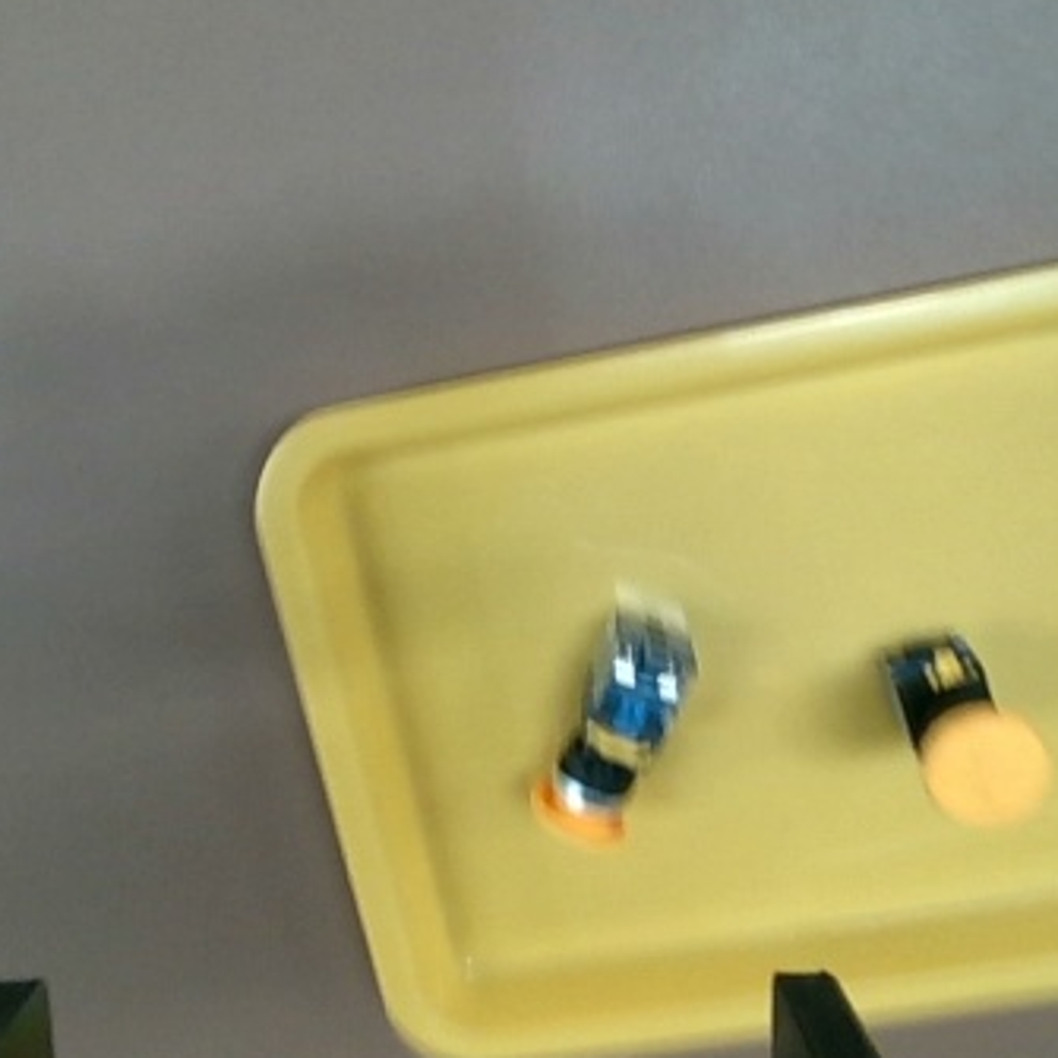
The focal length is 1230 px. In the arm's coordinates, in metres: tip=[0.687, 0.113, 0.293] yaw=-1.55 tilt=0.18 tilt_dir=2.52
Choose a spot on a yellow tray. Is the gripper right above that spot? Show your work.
Yellow tray: at (1015, 459)
Going straight down, the gripper lands at: (542, 509)
Gap right in the picture ≈ 0.164 m
Gap up in the picture ≈ 0.019 m
Picture right, in the arm's axes = (cos(yaw), sin(yaw)) = (cos(-1.55), sin(-1.55)) = (0.021, -1.000)
Picture up, in the arm's axes = (-sin(yaw), cos(yaw)) = (1.000, 0.021)
Move = gap right × picture right + gap up × picture up = 0.164 × (0.021, -1.000) + 0.019 × (1.000, 0.021) = (0.022, -0.164) m
Target = tip + move = (0.687, 0.113) + (0.022, -0.164) = (0.709, -0.051) m
Distance to move = √(0.022² + (-0.164)²) = 0.165 m
Lined up (within 0.02 m)? 0.165 ≥ 0.02, so no
